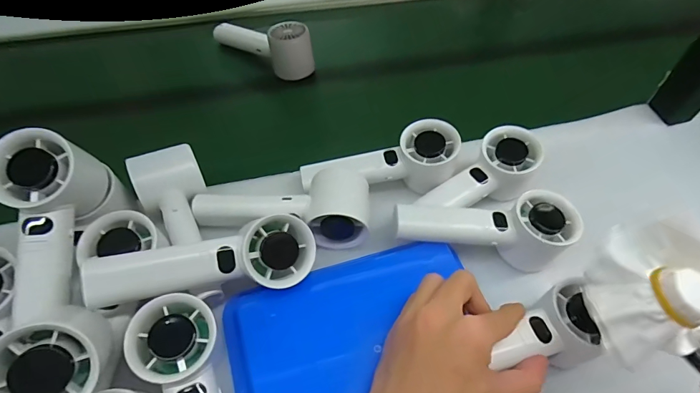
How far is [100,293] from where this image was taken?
269mm

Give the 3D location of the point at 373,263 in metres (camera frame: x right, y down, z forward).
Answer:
(0.020, 0.057, 0.343)

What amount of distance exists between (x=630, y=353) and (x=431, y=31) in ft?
2.129

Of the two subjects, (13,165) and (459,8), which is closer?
(13,165)

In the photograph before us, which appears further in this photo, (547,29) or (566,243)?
(547,29)

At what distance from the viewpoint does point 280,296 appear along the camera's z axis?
0.321 meters

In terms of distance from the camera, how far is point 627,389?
30.8cm

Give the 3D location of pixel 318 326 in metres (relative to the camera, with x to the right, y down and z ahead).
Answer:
(-0.024, 0.102, 0.316)

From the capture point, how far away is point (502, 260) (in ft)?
1.254

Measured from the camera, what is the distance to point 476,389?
0.781 feet

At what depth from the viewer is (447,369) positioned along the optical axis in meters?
0.241

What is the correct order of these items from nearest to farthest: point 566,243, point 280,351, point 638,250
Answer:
point 638,250 < point 280,351 < point 566,243

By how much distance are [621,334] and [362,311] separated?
0.578 ft

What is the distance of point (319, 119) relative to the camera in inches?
27.29

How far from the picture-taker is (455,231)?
0.351 metres

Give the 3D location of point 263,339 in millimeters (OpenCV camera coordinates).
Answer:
(-66, 109, 306)

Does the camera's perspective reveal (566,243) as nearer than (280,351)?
No

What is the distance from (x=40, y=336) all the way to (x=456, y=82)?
2.430 ft

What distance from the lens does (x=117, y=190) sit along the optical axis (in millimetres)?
351

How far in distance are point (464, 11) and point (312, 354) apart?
26.68 inches

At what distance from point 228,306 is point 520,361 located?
0.758 ft

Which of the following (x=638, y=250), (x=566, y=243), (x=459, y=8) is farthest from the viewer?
(x=459, y=8)

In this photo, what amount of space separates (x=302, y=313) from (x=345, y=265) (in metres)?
0.053
